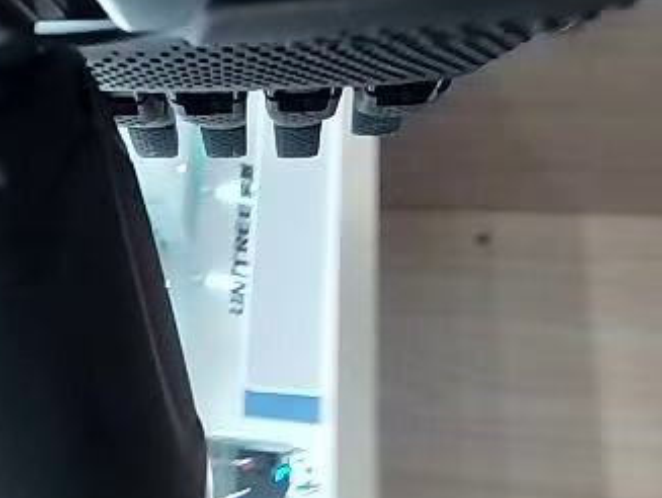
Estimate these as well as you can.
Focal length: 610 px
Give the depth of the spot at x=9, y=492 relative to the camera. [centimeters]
4.9 centimeters from the camera.

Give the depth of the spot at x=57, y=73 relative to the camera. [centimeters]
5.2 centimeters from the camera.

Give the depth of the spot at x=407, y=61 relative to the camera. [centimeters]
7.6 centimeters from the camera.

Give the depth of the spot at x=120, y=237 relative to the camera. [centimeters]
5.8 centimeters from the camera.

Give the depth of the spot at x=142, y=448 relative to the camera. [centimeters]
6.0 centimeters from the camera.

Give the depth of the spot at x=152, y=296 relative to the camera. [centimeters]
6.4 centimeters from the camera.

